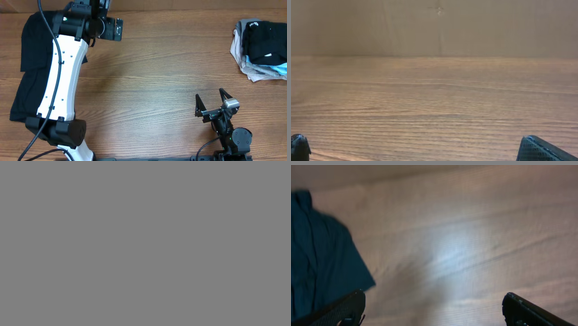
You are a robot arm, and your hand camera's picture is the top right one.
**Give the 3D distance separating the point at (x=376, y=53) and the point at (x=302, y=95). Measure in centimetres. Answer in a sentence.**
distance from the point at (x=376, y=53) to the point at (x=302, y=95) is roughly 24.9 cm

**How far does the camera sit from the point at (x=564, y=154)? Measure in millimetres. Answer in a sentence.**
Relative to the camera, the point at (x=564, y=154) sits at a depth of 78 mm.

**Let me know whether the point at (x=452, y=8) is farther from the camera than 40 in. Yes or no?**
No.

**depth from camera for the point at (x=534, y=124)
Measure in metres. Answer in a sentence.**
From where the picture was taken, the point at (x=534, y=124) is about 0.384 m away.

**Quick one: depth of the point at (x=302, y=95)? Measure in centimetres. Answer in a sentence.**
In this image, the depth of the point at (x=302, y=95) is roughly 50.2 cm.

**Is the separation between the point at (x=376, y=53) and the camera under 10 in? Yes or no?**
No.

